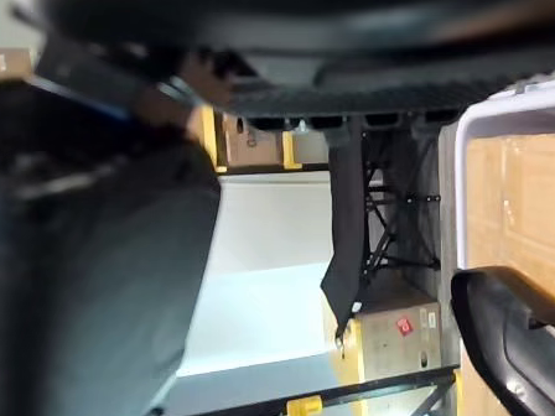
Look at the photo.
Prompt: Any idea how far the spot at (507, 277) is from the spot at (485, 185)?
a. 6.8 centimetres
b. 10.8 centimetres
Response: b. 10.8 centimetres

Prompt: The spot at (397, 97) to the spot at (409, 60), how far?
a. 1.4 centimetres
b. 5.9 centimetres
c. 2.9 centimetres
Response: a. 1.4 centimetres

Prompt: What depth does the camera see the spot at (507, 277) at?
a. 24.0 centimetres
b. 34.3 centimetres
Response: b. 34.3 centimetres

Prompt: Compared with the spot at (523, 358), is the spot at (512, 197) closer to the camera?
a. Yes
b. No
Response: b. No

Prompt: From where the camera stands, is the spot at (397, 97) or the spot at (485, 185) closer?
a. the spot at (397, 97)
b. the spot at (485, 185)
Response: a. the spot at (397, 97)

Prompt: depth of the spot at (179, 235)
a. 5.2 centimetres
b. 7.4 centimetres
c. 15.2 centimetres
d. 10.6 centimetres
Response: b. 7.4 centimetres

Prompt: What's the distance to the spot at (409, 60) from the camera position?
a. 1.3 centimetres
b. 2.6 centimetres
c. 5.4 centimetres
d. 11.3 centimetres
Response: c. 5.4 centimetres

